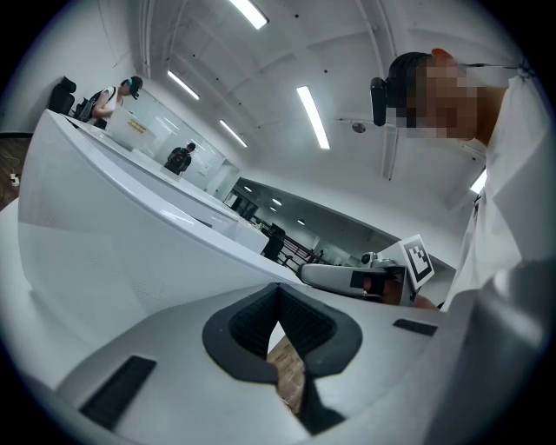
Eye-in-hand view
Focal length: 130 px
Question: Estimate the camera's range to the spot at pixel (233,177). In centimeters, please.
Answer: The spot at pixel (233,177) sits about 534.6 cm away.

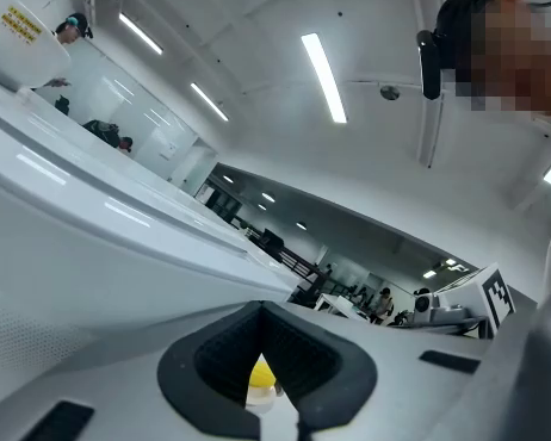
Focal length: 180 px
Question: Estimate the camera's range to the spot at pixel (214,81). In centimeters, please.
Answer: The spot at pixel (214,81) sits about 395.5 cm away.

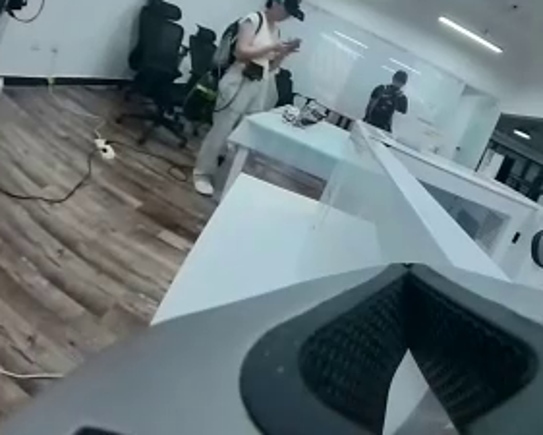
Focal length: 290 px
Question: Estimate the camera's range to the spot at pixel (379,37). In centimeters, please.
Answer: The spot at pixel (379,37) sits about 434.9 cm away.

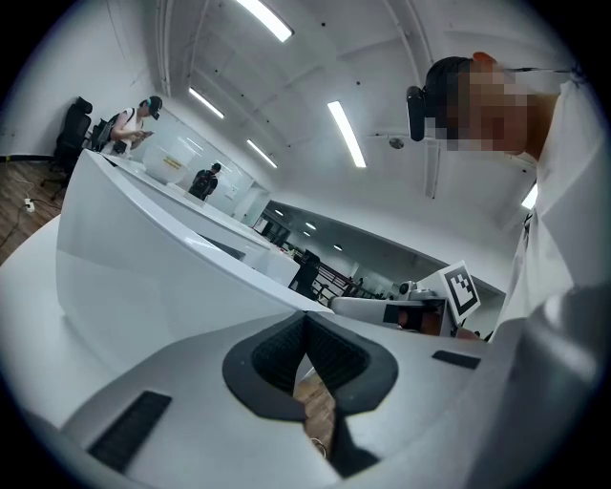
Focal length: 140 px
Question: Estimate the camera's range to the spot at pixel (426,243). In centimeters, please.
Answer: The spot at pixel (426,243) sits about 239.8 cm away.

